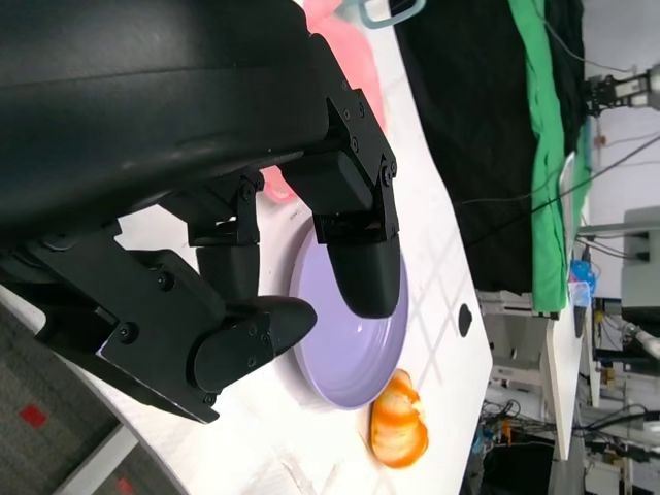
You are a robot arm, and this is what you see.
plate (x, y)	(347, 356)
